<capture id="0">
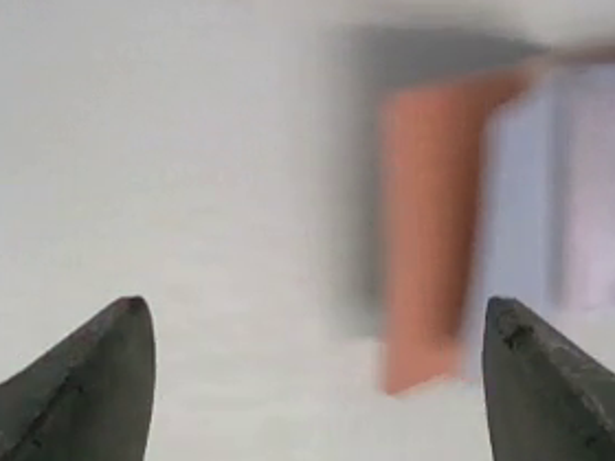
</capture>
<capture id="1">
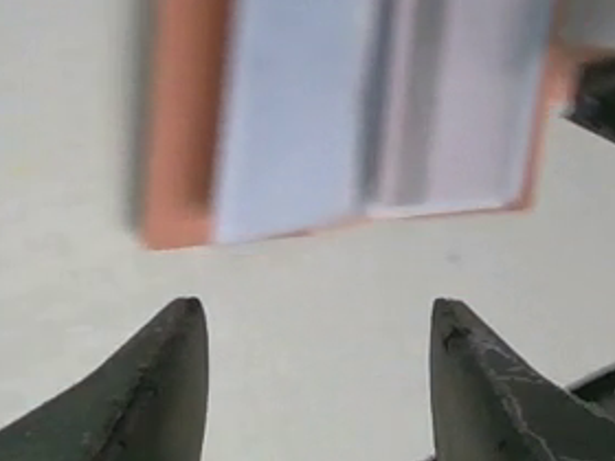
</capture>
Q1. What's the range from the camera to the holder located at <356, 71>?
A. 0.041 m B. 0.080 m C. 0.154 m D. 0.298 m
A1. D

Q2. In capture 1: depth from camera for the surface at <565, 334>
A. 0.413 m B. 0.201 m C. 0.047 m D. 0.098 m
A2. A

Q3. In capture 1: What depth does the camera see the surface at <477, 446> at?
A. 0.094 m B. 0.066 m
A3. A

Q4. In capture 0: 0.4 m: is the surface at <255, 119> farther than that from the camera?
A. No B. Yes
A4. A

